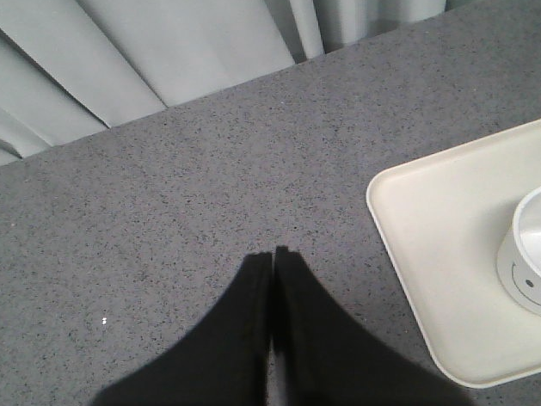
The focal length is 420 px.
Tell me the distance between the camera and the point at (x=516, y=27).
The point at (x=516, y=27) sits about 513mm away.
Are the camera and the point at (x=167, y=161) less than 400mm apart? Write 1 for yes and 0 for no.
0
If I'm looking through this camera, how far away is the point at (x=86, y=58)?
Approximately 479mm.
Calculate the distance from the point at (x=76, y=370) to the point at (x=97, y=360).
The distance is about 24mm.
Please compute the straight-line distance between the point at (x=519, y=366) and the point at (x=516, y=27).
It comes to 395mm.
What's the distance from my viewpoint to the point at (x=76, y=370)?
Approximately 452mm.
